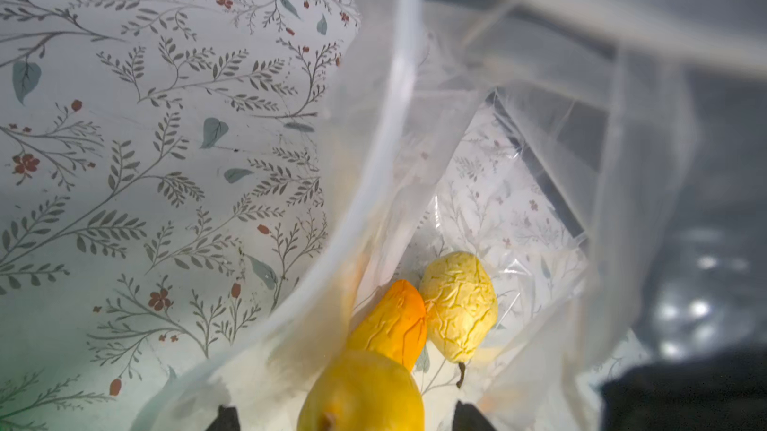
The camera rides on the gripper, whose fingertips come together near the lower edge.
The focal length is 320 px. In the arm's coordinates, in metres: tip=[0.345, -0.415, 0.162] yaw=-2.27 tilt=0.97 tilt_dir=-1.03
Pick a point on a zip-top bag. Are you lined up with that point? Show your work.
Zip-top bag: at (527, 213)
Spot straight below the gripper: (250, 409)
Gap right in the picture ≈ 0.334 m
Gap up in the picture ≈ 0.212 m
Picture right, in the arm's axes = (cos(yaw), sin(yaw)) = (cos(-2.27), sin(-2.27)) = (-0.644, -0.765)
Picture up, in the arm's axes = (-sin(yaw), cos(yaw)) = (0.765, -0.644)
Move = gap right × picture right + gap up × picture up = 0.334 × (-0.644, -0.765) + 0.212 × (0.765, -0.644) = (-0.053, -0.392) m
New position = tip + move = (0.345, -0.415) + (-0.053, -0.392) = (0.292, -0.807) m
Length of the move = √((-0.053)² + (-0.392)²) = 0.396 m
Lined up (within 0.02 m)? 0.396 ≥ 0.02, so no
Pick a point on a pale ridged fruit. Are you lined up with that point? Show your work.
Pale ridged fruit: at (458, 302)
Spot straight below the gripper: (250, 409)
Gap right in the picture ≈ 0.144 m
Gap up in the picture ≈ 0.070 m
Picture right, in the arm's axes = (cos(yaw), sin(yaw)) = (cos(-2.27), sin(-2.27)) = (-0.644, -0.765)
Picture up, in the arm's axes = (-sin(yaw), cos(yaw)) = (0.765, -0.644)
Move = gap right × picture right + gap up × picture up = 0.144 × (-0.644, -0.765) + 0.070 × (0.765, -0.644) = (-0.039, -0.155) m
New position = tip + move = (0.345, -0.415) + (-0.039, -0.155) = (0.306, -0.570) m
Length of the move = √((-0.039)² + (-0.155)²) = 0.160 m
Lined up (within 0.02 m)? 0.160 ≥ 0.02, so no
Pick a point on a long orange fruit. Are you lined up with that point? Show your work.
Long orange fruit: at (392, 325)
Spot straight below the gripper: (250, 409)
Gap right in the picture ≈ 0.085 m
Gap up in the picture ≈ 0.049 m
Picture right, in the arm's axes = (cos(yaw), sin(yaw)) = (cos(-2.27), sin(-2.27)) = (-0.644, -0.765)
Picture up, in the arm's axes = (-sin(yaw), cos(yaw)) = (0.765, -0.644)
Move = gap right × picture right + gap up × picture up = 0.085 × (-0.644, -0.765) + 0.049 × (0.765, -0.644) = (-0.017, -0.097) m
New position = tip + move = (0.345, -0.415) + (-0.017, -0.097) = (0.328, -0.512) m
Length of the move = √((-0.017)² + (-0.097)²) = 0.098 m
Lined up (within 0.02 m)? 0.098 ≥ 0.02, so no
